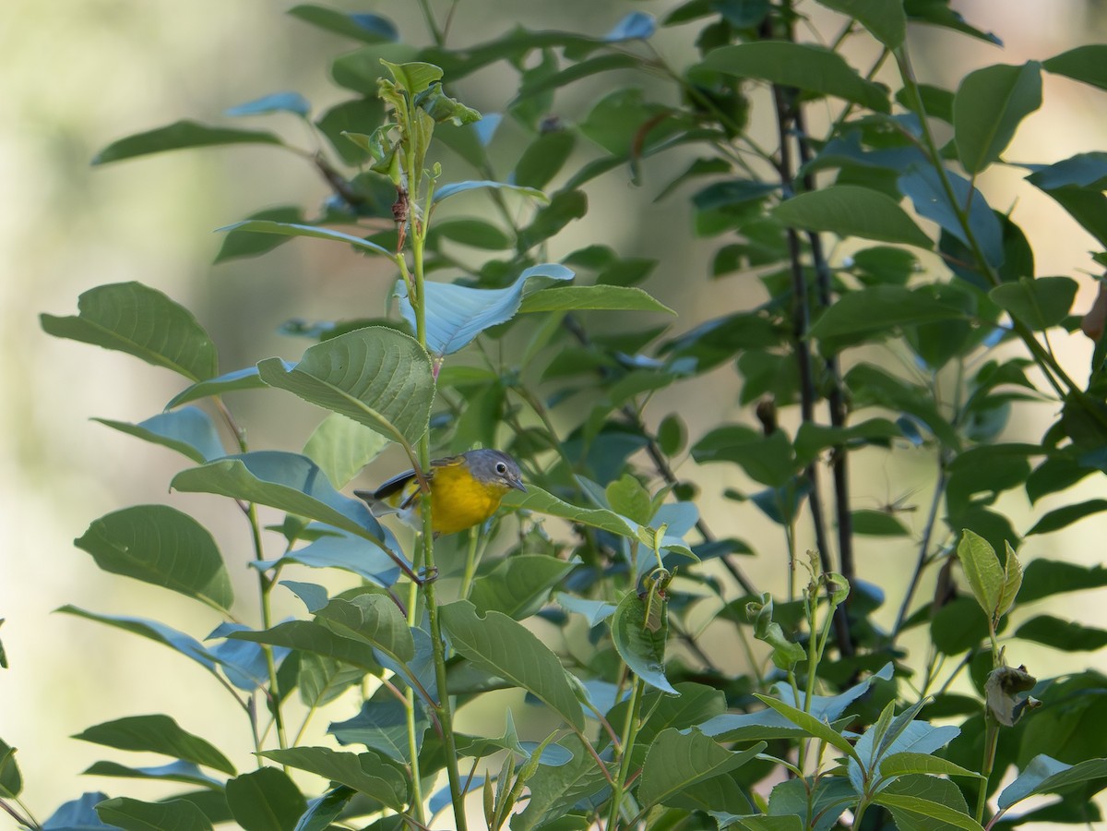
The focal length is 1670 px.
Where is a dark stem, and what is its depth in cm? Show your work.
Pixel: (804, 354)
Edge pixels: (769, 21), (845, 650)
Apparent size = sqrt((845 - 769)**2 + (650 - 21)**2) = 634 px
Real size ~ 52.0 cm
Depth = focal length * real size / apparent size = 1670 * 52.0 / 634 = 137.0 cm
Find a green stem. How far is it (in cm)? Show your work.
Pixel: (260, 588)
Edge pixels: (217, 395), (283, 748)
Apparent size = sqrt((283 - 217)**2 + (748 - 395)**2) = 359 px
Real size ~ 21.9 cm
Depth = focal length * real size / apparent size = 1670 * 21.9 / 359 = 101.9 cm
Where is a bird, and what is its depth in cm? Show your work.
Pixel: (449, 491)
Edge pixels: (367, 504), (520, 475)
Apparent size = sqrt((520 - 367)**2 + (504 - 475)**2) = 156 px
Real size ~ 9.4 cm
Depth = focal length * real size / apparent size = 1670 * 9.4 / 156 = 100.6 cm
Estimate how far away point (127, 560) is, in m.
0.979
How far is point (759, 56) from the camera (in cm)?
115.7
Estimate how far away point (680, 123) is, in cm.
140.9
